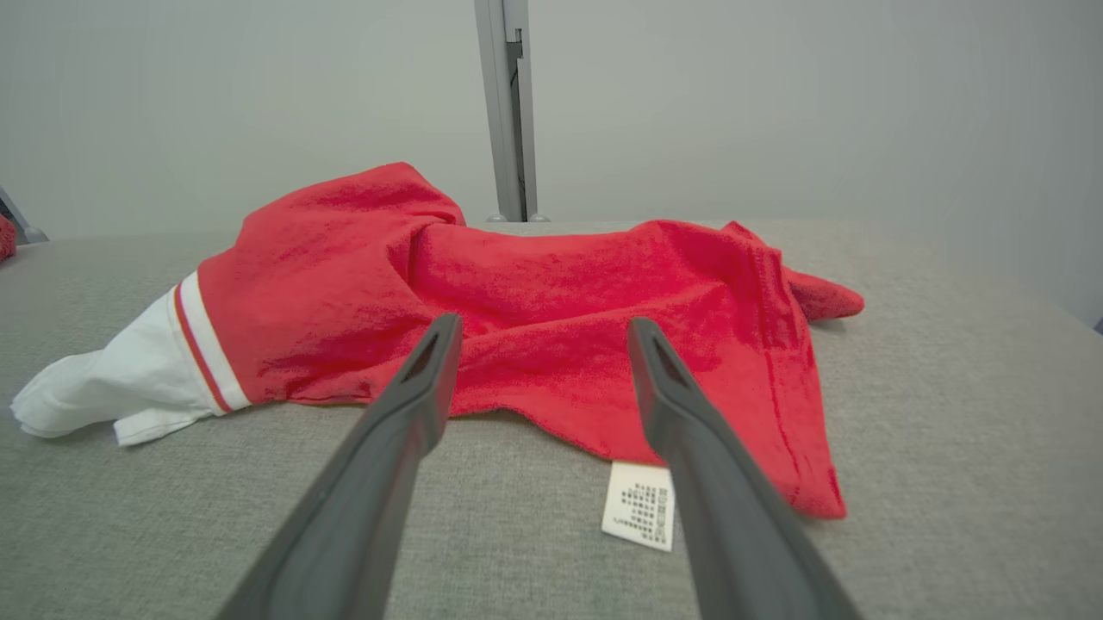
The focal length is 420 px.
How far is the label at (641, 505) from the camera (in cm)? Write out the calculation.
Real size ≈ 2.9 cm
Edges: (635, 543), (649, 465)
Size in pixels = √((649 - 635)² + (543 - 465)²) = 79 px
Distance from the camera = focal length × real size / size in pixels = 420 × 2.9 / 79 = 15.4 cm
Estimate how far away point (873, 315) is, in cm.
24.9
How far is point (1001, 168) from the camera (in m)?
0.580
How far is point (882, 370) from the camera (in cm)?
21.2
